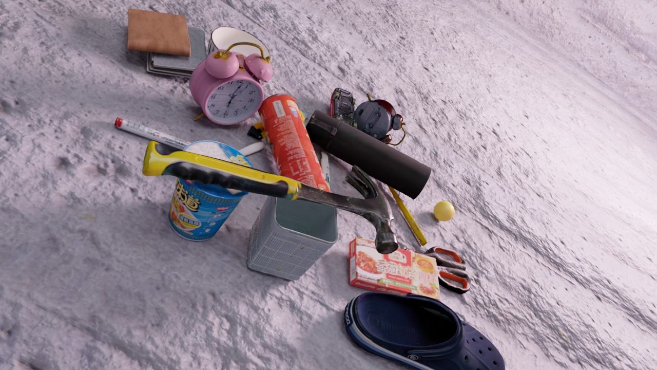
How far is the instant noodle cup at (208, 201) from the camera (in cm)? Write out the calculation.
Edges: (220, 142), (196, 241)
Actual size across the view ≈ 13.3 cm
Size in the image = sqrt((220 - 196)^2 + (241 - 142)^2) = 102 px
Focal length ≈ 470 px
Depth = focal length * actual size / size in the image = 470 * 13.3 / 102 = 61.3 cm
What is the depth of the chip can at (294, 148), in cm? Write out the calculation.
Edges: (276, 94), (313, 187)
Actual size across the view ≈ 16.3 cm
Size in the image = sqrt((313 - 276)^2 + (187 - 94)^2) = 100 px
Depth = focal length * actual size / size in the image = 470 * 16.3 / 100 = 76.6 cm
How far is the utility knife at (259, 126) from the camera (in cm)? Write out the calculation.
Edges: (248, 135), (303, 111)
Actual size across the view ≈ 11.1 cm
Size in the image = sqrt((303 - 248)^2 + (135 - 111)^2) = 60 px
Depth = focal length * actual size / size in the image = 470 * 11.1 / 60 = 87.0 cm
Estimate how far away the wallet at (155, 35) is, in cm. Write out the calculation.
Edges: (127, 28), (189, 36)
Actual size across the view ≈ 10.8 cm
Size in the image = sqrt((189 - 127)^2 + (36 - 28)^2) = 63 px
Depth = focal length * actual size / size in the image = 470 * 10.8 / 63 = 80.6 cm
